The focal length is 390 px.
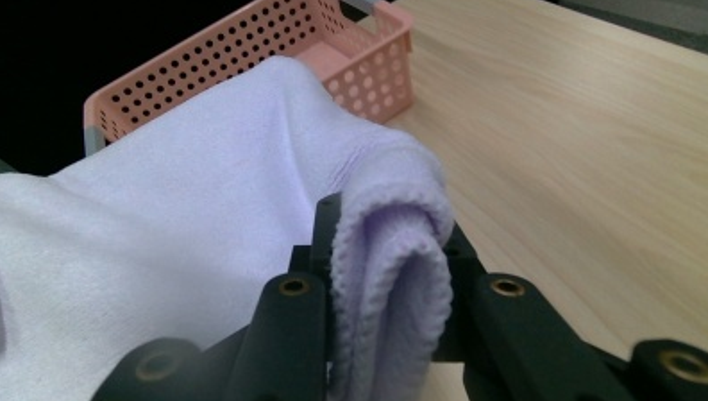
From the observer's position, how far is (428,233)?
7.3 cm

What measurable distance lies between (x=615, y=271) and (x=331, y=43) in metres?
0.39

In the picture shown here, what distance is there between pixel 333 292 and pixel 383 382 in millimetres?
24

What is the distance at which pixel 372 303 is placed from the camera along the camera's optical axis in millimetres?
73

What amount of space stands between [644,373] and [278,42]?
0.49m

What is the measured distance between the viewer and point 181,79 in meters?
0.44

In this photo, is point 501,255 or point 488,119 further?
point 488,119

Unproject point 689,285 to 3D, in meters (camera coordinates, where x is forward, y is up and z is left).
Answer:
(0.224, -0.048, -0.190)

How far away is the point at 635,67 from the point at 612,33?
0.05 meters

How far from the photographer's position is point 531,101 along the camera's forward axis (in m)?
0.34

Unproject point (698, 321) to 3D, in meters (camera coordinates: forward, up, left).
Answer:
(0.213, -0.065, -0.184)

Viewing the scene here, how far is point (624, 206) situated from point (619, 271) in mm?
49

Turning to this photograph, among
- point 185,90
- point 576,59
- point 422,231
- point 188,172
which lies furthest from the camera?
point 185,90

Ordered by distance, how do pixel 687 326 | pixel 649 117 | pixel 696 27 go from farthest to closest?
1. pixel 696 27
2. pixel 649 117
3. pixel 687 326

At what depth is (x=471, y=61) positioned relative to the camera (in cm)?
39.9

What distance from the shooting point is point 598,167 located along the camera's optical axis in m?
0.28

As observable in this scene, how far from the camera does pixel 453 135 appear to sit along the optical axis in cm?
34.3

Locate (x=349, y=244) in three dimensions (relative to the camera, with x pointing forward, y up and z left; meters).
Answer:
(0.076, -0.009, 0.001)

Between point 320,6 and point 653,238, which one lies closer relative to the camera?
point 653,238

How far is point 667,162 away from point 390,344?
0.29 metres

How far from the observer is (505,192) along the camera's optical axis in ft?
0.96

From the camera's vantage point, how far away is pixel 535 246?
0.26 m

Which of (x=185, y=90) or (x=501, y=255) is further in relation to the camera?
(x=185, y=90)
